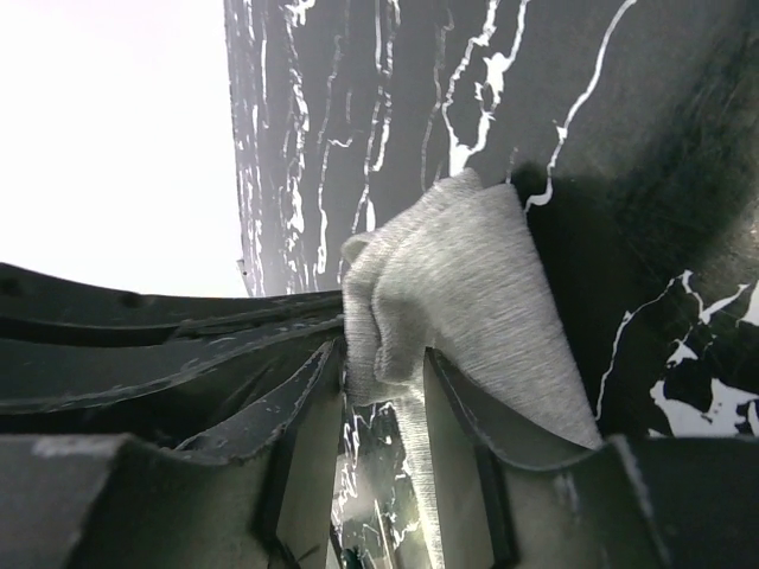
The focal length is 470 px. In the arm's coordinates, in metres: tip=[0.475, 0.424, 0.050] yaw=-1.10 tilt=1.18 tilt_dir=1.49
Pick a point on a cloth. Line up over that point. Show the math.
Cloth: at (448, 277)
Where the gripper would land: (467, 329)
Offset right in the picture ≈ 0.026 m, ignoring height (the point only appears left of the landing spot because of the viewpoint)
Offset up in the picture ≈ 0.031 m
Picture right, in the arm's axes = (cos(yaw), sin(yaw)) = (cos(-1.10), sin(-1.10)) = (0.454, -0.891)
Picture up, in the arm's axes = (-sin(yaw), cos(yaw)) = (0.891, 0.454)
Move = offset right × picture right + offset up × picture up = 0.026 × (0.454, -0.891) + 0.031 × (0.891, 0.454) = (0.039, -0.009) m
Goal = tip + move = (0.475, 0.424) + (0.039, -0.009) = (0.514, 0.415) m
Length of the move = √(0.039² + (-0.009)²) = 0.040 m
Already lined up (within 0.02 m)? 0.040 ≥ 0.02, so no
